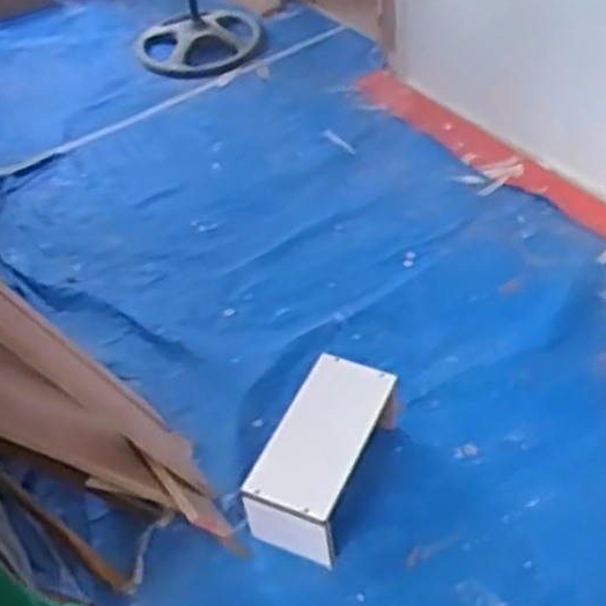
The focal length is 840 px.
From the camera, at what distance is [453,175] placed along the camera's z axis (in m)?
2.551

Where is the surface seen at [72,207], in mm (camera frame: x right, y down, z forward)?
(-659, -279, 2471)

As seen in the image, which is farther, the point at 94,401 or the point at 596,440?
the point at 596,440

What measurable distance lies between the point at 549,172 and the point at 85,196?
54.14 inches

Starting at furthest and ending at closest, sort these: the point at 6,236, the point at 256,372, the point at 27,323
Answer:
the point at 6,236
the point at 256,372
the point at 27,323

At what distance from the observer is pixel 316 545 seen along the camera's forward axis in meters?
1.695

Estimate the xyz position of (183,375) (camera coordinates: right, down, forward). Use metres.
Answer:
(-0.285, 0.171, 2.090)

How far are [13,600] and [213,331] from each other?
184.5 centimetres

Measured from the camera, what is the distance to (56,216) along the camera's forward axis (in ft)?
8.129

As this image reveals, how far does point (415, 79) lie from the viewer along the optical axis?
109.71 inches

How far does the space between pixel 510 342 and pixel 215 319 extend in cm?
76.1

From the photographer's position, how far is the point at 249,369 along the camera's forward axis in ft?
6.775

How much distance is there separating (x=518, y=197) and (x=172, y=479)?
1.341 m

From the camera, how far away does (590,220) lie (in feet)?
7.705

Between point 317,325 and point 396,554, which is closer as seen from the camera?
point 396,554

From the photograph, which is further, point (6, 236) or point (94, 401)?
point (6, 236)

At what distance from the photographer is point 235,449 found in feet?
6.257

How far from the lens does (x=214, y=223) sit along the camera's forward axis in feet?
8.041

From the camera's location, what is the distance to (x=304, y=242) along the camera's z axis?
7.948 ft

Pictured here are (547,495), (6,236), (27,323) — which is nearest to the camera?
(27,323)

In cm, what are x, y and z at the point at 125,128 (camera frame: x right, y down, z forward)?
(-58.3, -57.8, 280.1)

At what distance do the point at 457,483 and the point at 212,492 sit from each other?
53.0 centimetres

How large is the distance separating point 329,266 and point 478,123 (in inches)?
28.00
